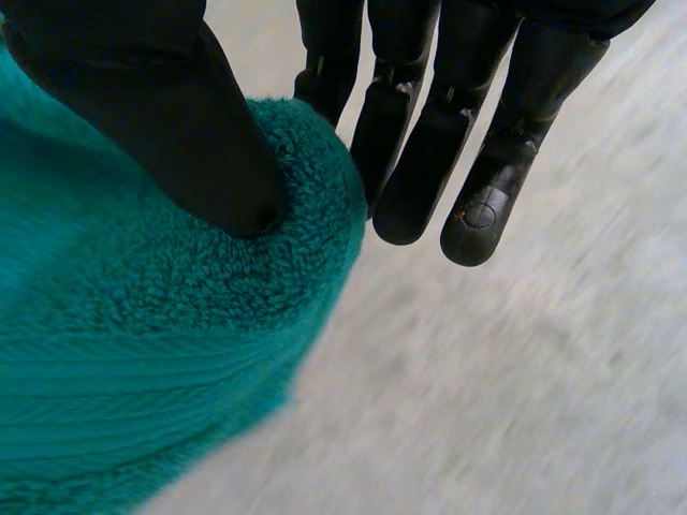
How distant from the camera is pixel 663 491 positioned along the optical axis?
447 millimetres

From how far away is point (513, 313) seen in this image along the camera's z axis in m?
0.508

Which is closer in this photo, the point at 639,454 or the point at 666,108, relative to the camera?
the point at 639,454

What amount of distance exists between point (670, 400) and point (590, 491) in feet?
0.448

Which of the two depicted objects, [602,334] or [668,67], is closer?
[602,334]

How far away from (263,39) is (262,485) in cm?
61.7

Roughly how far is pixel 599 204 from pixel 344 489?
46.7cm

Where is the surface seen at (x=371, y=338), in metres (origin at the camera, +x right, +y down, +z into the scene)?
(0.039, 0.103, 0.514)

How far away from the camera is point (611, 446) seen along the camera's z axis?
462 millimetres

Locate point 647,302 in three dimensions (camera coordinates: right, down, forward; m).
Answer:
(0.366, 0.057, 0.498)

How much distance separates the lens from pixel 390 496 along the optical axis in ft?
1.533

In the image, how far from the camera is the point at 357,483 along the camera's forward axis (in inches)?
18.64

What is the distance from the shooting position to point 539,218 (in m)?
0.536

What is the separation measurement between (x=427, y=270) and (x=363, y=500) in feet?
0.901

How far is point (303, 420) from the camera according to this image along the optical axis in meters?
0.496

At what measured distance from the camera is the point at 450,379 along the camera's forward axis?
0.495 meters

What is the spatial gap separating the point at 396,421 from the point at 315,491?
12.1cm

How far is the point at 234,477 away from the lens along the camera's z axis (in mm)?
485

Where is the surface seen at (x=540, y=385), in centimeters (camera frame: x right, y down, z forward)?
(23.1, 15.2, 48.4)

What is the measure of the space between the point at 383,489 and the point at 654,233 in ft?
1.474
